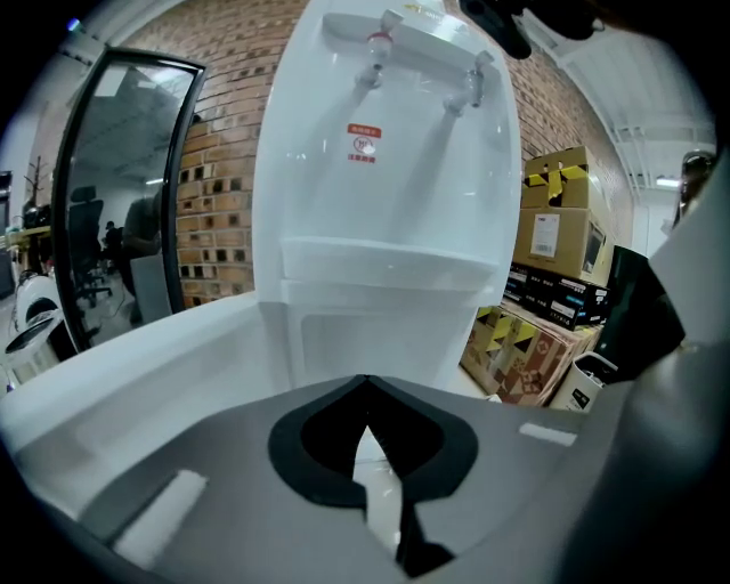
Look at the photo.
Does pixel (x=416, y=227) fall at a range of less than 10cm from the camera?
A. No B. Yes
A. No
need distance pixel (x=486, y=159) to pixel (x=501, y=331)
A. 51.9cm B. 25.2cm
A. 51.9cm
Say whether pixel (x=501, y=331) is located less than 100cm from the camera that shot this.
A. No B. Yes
B. Yes
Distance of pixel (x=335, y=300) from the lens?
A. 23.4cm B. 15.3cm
B. 15.3cm
